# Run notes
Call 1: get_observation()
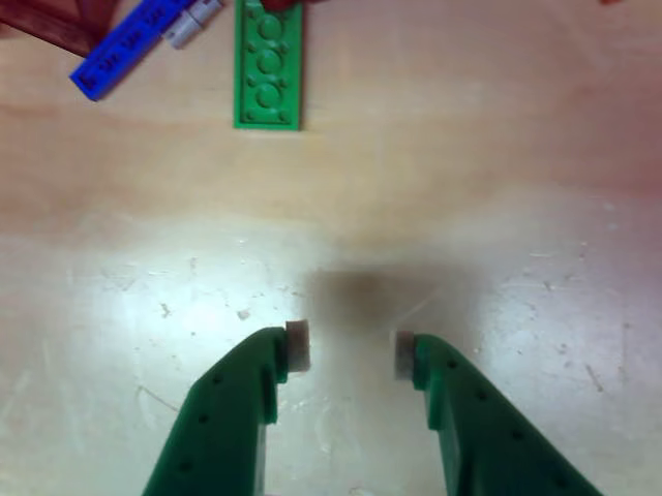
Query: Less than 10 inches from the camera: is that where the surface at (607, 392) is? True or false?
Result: True.
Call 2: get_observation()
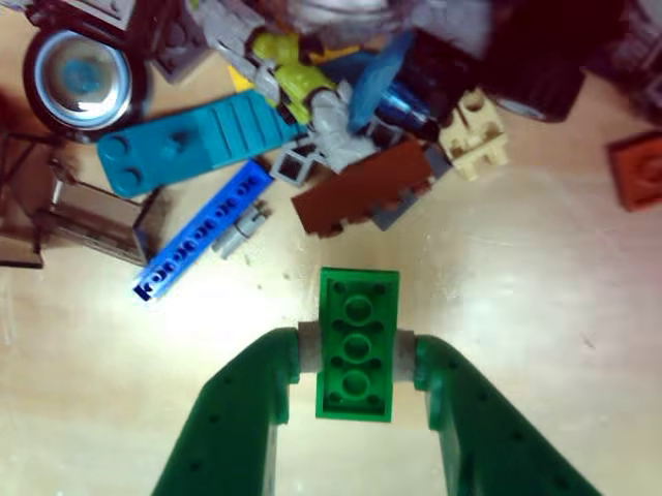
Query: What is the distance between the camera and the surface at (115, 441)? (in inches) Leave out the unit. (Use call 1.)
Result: 6.1
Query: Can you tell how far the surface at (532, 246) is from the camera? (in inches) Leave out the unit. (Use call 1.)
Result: 5.5
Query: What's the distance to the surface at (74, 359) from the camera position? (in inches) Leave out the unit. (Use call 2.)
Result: 6.6
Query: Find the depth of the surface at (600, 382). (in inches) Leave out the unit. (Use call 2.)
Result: 6.0
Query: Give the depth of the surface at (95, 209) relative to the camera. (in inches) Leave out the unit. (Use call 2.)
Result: 6.0
